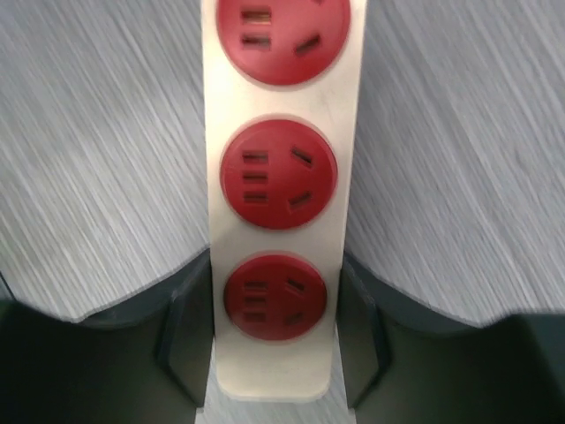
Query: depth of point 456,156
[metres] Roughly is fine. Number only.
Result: 0.15
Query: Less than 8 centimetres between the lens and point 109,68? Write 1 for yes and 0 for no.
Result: 0
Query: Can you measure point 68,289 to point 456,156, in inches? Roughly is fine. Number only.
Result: 8
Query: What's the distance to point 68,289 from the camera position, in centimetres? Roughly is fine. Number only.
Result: 17
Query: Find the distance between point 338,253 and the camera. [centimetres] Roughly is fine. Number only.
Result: 11
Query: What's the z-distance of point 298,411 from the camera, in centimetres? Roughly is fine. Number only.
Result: 17
